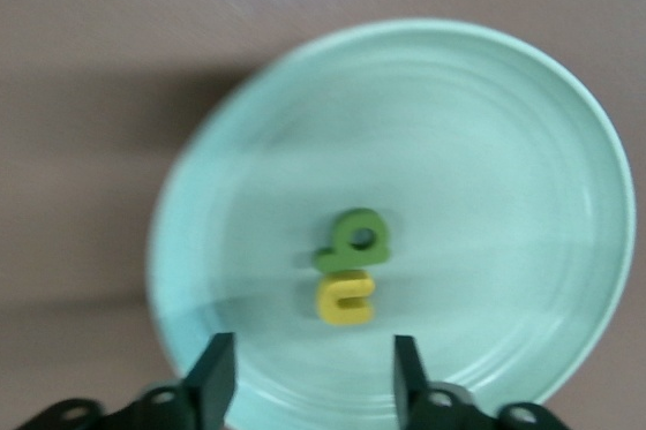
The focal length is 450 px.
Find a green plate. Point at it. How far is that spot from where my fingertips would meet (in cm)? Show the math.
Where the fingertips would meet: at (317, 359), depth ≈ 16.4 cm
Green plate: at (442, 126), depth ≈ 18.6 cm
Ahead = object depth - fingertip depth = 18.6 - 16.4 = 2.2 cm
Right of the fingertips ≈ 5.1 cm
Down from the fingertips ≈ -8.9 cm
Straight-line distance = sqrt(ahead^2 + right^2 + down^2) = sqrt(2.2^2 + 5.1^2 + (-8.9)^2) = 10.5 cm
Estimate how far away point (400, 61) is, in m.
0.169
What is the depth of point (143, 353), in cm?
20.3
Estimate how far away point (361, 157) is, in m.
0.185
